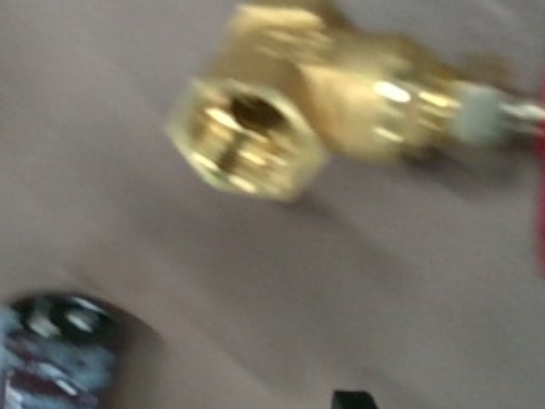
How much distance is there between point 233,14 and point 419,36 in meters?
0.04

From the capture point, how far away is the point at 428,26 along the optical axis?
0.496 feet

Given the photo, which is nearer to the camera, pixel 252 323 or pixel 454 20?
pixel 454 20

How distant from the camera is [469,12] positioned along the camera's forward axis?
14.9cm

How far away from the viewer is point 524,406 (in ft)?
0.55

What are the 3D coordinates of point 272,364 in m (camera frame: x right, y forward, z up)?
(-0.001, 0.175, -0.036)

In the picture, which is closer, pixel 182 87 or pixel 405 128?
pixel 405 128

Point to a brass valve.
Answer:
(305, 100)

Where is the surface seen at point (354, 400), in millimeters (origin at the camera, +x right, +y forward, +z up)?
(15, 151, -37)

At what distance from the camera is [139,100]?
16.4 cm

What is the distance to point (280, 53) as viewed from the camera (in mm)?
130

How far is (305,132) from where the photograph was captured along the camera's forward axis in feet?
0.41

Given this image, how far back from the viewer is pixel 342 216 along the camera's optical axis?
0.536 feet

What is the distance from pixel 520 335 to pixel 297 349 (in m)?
0.04

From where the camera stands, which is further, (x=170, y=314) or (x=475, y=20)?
(x=170, y=314)

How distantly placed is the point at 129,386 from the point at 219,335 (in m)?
0.03

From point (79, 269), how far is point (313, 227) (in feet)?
0.18

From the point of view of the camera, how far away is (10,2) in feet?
0.53
